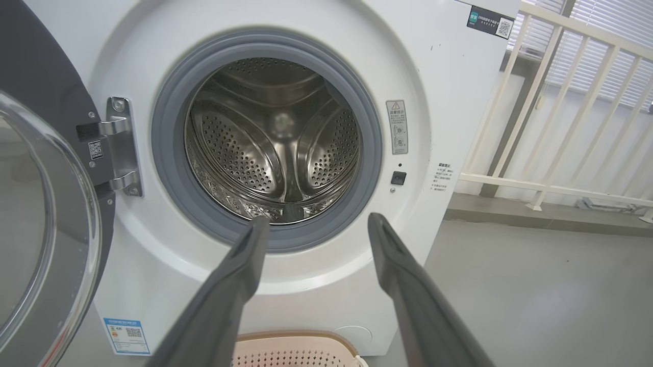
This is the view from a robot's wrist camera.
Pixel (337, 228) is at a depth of 43.6 centimeters.
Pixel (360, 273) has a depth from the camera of 46.5 centimeters.
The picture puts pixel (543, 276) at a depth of 103.8 centimeters.
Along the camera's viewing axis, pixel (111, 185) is 32.1 centimeters out.
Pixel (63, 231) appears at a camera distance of 24.3 centimeters.
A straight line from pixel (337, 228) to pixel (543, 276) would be 112.6 centimeters long.
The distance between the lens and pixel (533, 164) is 155.6 centimeters.
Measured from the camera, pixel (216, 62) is 31.2 centimeters away.
